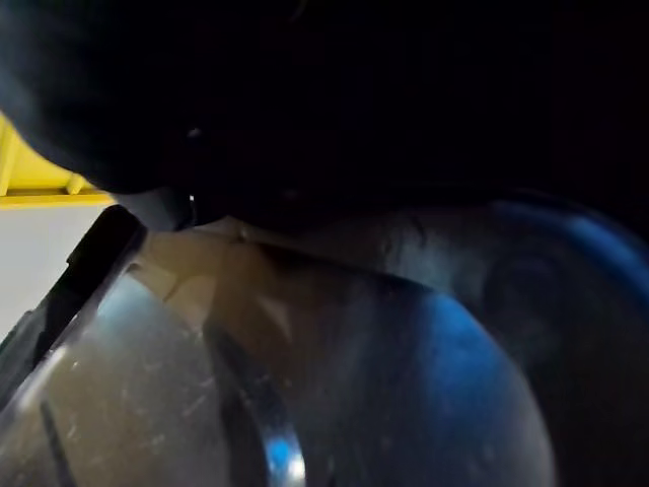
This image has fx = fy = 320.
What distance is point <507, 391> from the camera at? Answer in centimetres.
6.5
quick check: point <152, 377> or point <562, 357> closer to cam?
point <562, 357>
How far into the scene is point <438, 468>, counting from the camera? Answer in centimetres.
6.7
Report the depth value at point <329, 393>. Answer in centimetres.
7.2
